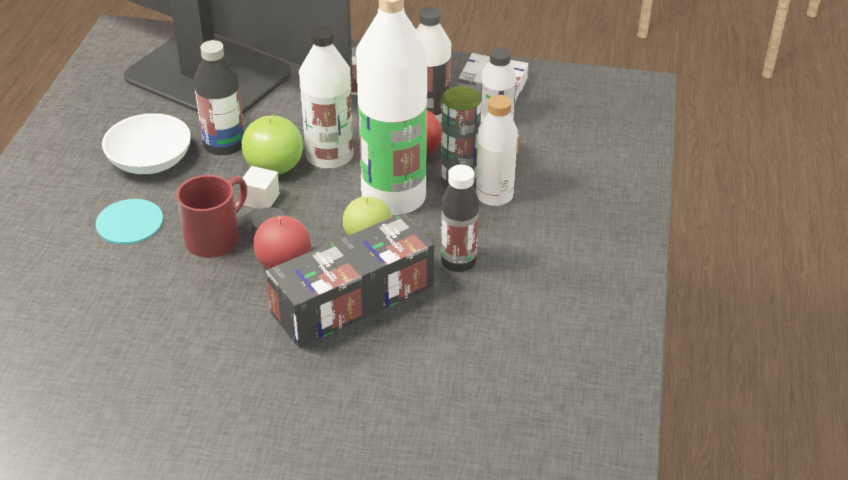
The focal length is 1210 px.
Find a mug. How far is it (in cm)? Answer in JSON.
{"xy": [212, 223], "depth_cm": 153.1}
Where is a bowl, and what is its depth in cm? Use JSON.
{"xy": [146, 143], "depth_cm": 174.1}
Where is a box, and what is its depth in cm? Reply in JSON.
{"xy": [350, 279], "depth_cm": 143.4}
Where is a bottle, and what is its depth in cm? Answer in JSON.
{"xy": [498, 79], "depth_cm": 172.3}
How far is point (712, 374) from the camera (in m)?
2.557
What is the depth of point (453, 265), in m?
1.545
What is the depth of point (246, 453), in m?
1.333
